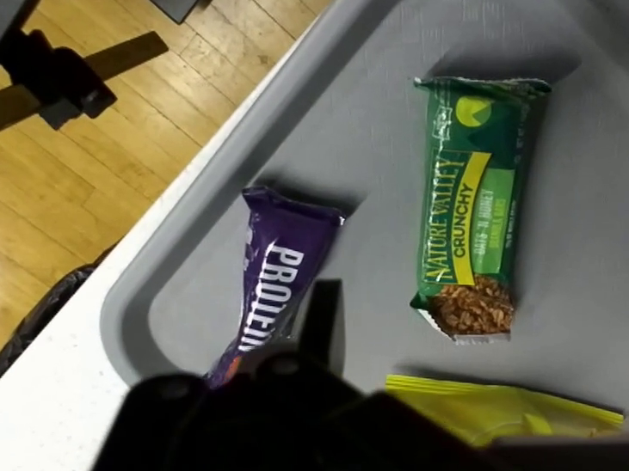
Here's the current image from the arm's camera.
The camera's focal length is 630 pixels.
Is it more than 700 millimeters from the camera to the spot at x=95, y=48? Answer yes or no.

yes

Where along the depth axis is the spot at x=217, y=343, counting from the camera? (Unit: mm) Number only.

361

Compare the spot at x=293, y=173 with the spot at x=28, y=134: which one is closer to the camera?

spot at x=293, y=173

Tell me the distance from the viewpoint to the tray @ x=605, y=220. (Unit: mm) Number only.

284

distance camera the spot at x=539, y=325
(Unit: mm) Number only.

318

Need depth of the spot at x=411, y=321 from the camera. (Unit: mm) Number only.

330

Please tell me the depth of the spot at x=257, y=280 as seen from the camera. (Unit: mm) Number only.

302

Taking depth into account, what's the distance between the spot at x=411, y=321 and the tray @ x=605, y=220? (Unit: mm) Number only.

111

